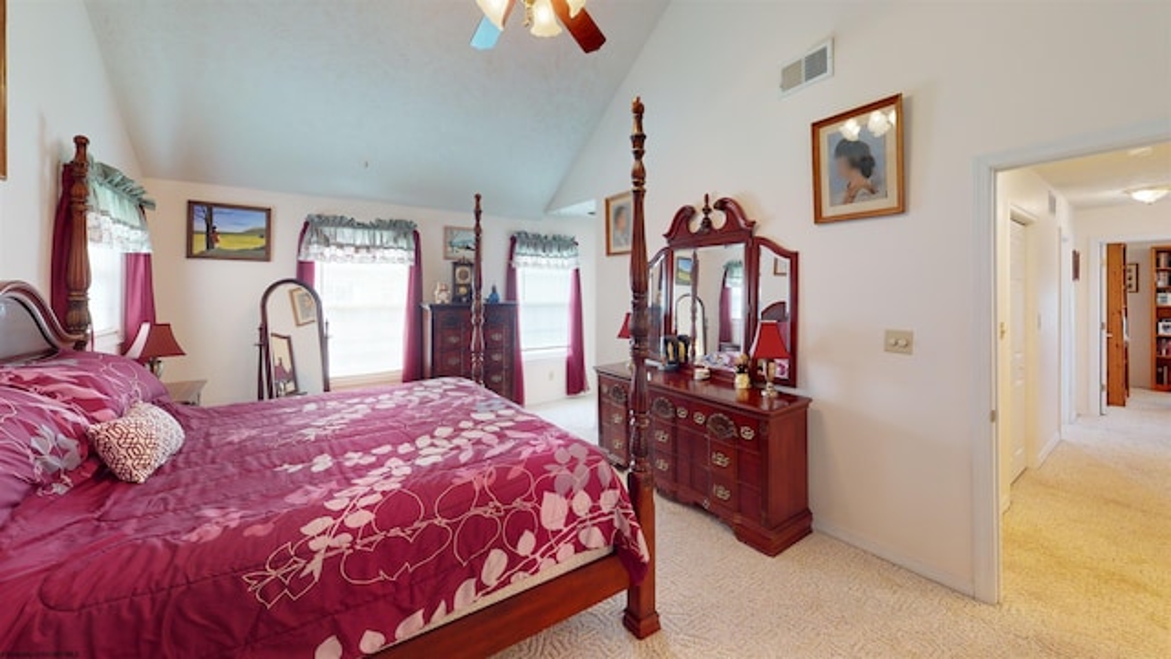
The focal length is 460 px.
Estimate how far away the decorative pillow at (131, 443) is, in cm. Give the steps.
Opposite edges: (106, 467), (169, 412)
Actual size ≈ 27.5 cm
Size in the image = √((169 - 106)² + (467 - 412)²) = 84 px
Distance = focal length · actual size / size in the image = 460 · 27.5 / 84 = 150.6 cm
